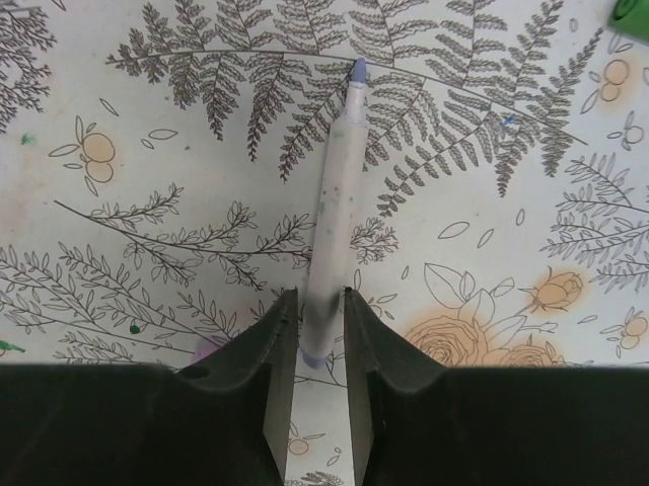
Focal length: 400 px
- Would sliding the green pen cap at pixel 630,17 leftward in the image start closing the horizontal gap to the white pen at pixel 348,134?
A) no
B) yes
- B
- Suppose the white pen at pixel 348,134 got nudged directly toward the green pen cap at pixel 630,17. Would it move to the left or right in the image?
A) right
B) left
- A
